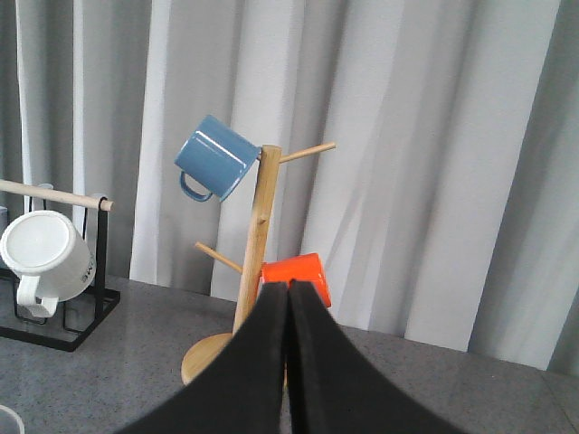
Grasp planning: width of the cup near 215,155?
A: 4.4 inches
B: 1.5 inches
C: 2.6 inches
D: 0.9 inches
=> C
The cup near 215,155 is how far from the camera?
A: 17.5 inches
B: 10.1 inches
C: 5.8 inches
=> A
